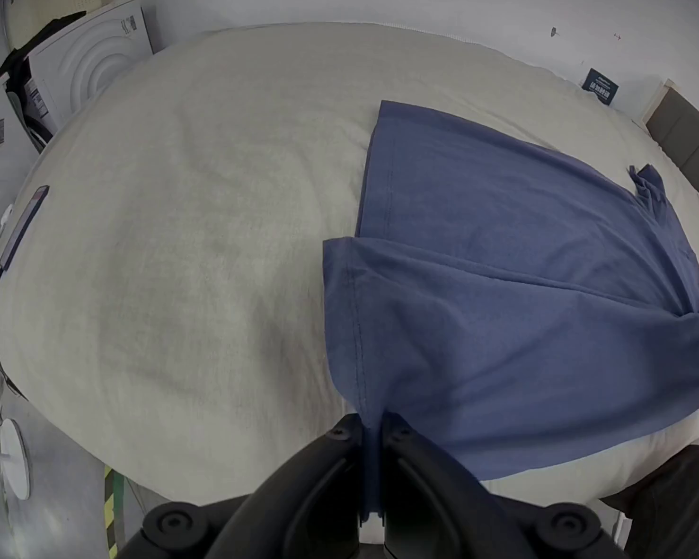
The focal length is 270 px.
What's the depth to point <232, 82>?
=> 329 mm
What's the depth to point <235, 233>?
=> 201 mm
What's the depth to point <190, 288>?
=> 183 mm
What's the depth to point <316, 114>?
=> 272 mm
